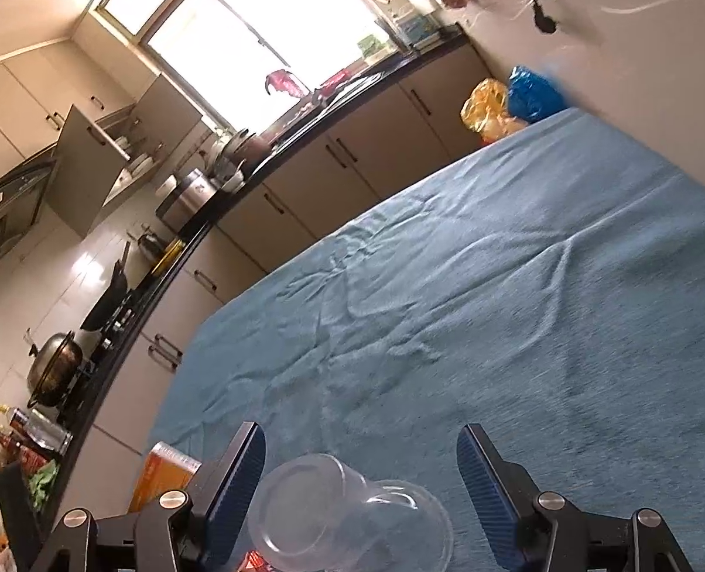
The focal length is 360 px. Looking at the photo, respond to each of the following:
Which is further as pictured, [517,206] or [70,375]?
[70,375]

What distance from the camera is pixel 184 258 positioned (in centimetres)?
145.1

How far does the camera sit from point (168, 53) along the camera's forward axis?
1.70 m

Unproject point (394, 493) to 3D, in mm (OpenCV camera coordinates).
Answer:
(23, 113, 171)

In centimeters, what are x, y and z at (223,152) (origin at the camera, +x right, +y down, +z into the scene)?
(-71.6, -76.7, 183.8)

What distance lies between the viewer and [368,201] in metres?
1.56

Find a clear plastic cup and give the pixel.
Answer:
(350, 536)

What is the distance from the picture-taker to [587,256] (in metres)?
0.20

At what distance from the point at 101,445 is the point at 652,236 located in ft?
4.08

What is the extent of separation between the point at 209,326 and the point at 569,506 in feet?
2.01

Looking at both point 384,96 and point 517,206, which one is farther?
point 384,96

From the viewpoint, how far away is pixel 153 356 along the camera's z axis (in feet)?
3.68

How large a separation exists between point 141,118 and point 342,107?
57.21 inches

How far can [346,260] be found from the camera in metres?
0.41

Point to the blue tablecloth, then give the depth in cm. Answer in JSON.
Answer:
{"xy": [570, 309], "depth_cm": 18.2}

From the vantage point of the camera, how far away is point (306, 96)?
169.3 centimetres

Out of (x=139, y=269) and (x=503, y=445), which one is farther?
(x=139, y=269)

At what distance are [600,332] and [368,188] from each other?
1.44 m

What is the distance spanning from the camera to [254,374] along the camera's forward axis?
1.209 ft
